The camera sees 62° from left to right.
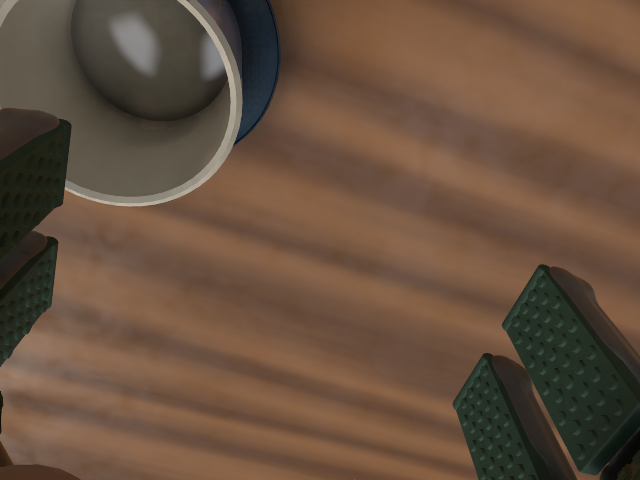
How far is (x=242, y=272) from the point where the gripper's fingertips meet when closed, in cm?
19.4

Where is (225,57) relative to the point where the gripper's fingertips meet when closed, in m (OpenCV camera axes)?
(-0.024, -0.071, 0.042)

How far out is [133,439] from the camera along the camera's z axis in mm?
394

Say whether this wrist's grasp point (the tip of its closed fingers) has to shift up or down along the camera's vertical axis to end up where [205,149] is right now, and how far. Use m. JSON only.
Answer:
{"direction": "up", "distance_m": 0.047}

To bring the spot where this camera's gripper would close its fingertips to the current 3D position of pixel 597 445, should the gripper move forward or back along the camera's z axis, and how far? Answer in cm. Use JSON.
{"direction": "back", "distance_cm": 3.5}

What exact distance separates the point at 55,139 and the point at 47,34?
0.438ft

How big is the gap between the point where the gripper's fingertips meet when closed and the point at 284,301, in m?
0.203

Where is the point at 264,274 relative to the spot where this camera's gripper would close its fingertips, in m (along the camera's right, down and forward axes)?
(-0.026, 0.010, 0.191)

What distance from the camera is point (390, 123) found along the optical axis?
0.282 metres

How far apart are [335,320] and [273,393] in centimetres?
7.6

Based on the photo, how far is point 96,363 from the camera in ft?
1.177

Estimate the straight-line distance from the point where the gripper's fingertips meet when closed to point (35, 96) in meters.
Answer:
0.138

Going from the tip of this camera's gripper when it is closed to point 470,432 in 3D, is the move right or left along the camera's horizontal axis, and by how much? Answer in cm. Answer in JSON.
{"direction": "right", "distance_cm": 4.7}

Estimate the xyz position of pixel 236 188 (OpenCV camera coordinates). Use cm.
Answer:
(-4.6, -2.9, 29.9)

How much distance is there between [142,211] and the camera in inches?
12.01

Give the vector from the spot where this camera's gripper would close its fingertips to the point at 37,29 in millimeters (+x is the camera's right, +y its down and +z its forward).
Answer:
(-99, -90, 66)

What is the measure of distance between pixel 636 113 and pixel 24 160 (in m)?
0.289

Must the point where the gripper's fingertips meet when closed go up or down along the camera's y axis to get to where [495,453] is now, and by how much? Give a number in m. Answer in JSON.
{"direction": "down", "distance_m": 0.040}

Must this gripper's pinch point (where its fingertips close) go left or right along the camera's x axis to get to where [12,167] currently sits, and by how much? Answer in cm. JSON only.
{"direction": "left", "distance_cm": 4.6}

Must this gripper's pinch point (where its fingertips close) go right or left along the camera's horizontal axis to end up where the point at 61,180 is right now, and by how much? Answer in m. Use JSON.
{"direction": "left", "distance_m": 0.049}
